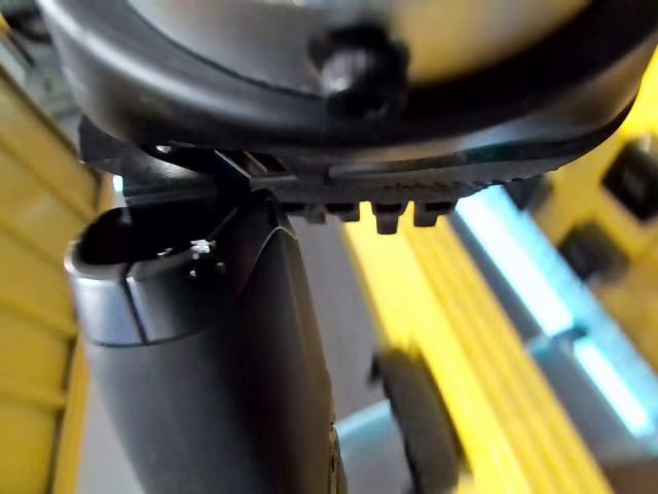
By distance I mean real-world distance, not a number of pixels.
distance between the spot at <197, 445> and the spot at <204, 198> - 5cm
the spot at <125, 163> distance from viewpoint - 6cm
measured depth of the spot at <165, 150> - 6cm
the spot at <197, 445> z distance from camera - 5cm
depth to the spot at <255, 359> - 6cm
